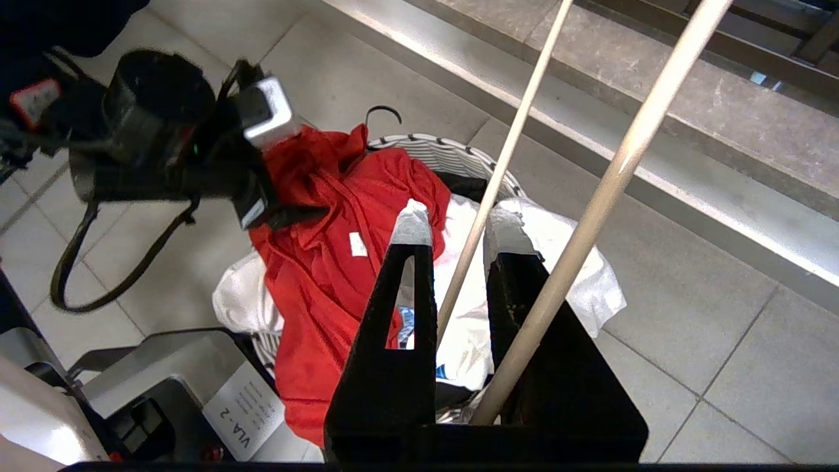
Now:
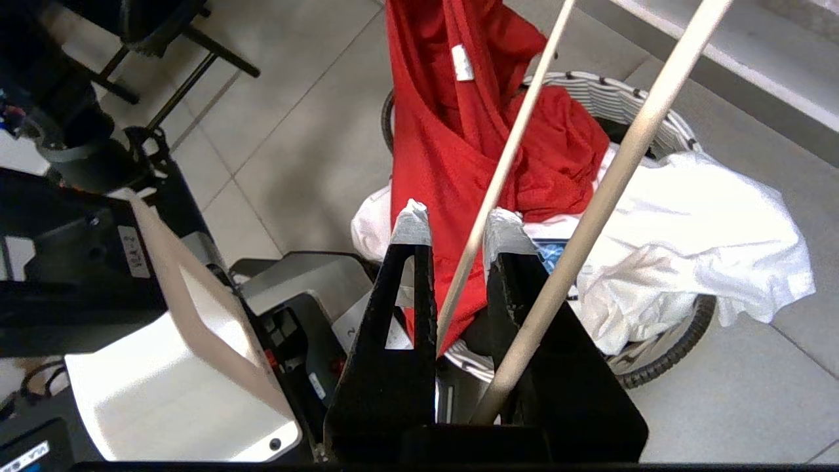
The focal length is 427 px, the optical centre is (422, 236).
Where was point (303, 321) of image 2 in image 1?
[169, 412]
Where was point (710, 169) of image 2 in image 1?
[531, 211]
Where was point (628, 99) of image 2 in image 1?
[464, 155]
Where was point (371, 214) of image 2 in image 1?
[235, 283]
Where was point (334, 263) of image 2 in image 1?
[203, 340]
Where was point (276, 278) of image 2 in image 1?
[134, 367]
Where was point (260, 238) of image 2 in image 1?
[119, 324]
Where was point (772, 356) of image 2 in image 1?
[622, 365]
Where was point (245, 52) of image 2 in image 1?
hidden
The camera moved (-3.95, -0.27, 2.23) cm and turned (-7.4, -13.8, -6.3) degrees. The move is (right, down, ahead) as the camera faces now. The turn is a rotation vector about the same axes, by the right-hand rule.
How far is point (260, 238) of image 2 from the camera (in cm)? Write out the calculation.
Match in image 1: (119, 324)
Lens distortion: small
With the camera's turn undone = (119, 324) rotated by (7.4, 13.8, 6.3) degrees = (252, 236)
Disparity in x = 252 − 260 = -8 px, too small to triangulate
Depth by eye ≈ 118.7 cm
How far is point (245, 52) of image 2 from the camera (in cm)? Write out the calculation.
Match in image 1: hidden, so can't triangulate
Depth by eye ≈ 131.1 cm
